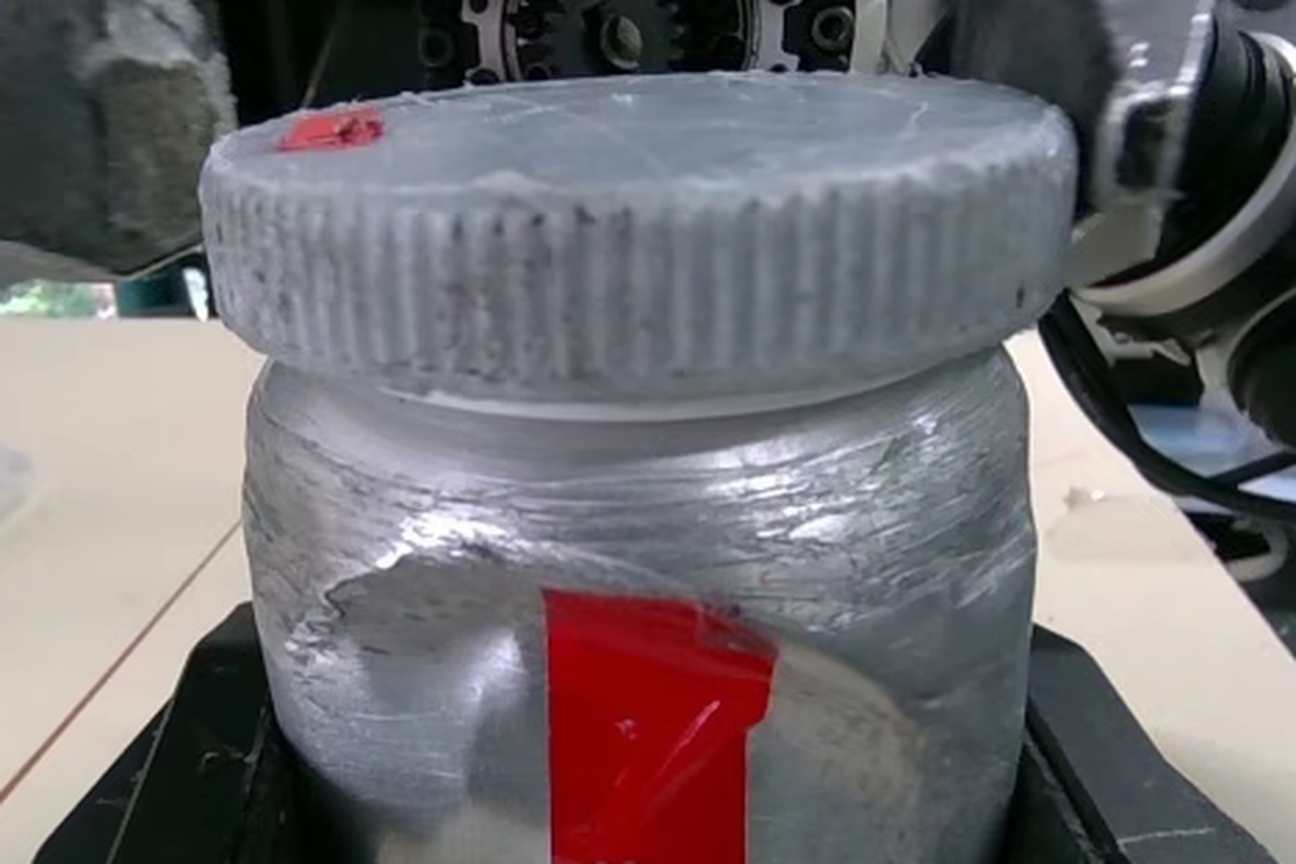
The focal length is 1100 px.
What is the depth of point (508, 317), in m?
0.05
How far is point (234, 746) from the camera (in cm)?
6.9
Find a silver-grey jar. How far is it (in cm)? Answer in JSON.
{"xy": [455, 776], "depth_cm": 6.2}
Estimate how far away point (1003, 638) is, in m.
0.06
